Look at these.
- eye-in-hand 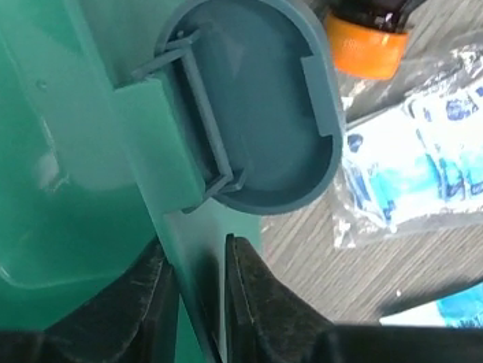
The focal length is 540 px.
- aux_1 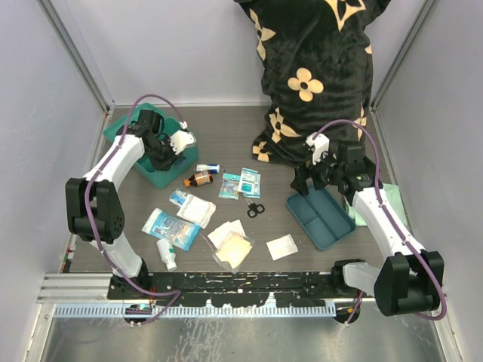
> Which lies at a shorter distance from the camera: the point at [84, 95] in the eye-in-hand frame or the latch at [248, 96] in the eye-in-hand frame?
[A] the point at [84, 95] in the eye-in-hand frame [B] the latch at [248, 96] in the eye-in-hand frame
[B]
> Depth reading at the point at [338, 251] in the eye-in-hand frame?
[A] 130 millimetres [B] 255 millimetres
[B]
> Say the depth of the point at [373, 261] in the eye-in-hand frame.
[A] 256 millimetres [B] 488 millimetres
[A]
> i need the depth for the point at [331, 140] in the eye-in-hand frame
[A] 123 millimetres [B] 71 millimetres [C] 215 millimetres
[A]
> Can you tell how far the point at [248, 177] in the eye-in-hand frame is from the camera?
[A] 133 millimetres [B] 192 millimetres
[A]
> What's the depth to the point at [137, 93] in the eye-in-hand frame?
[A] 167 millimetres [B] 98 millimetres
[B]
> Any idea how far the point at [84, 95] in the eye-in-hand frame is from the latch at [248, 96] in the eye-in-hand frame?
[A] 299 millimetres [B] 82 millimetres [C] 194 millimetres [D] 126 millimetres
[D]
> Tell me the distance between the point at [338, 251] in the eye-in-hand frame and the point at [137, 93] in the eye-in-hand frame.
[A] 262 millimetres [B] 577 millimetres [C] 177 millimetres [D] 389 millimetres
[C]
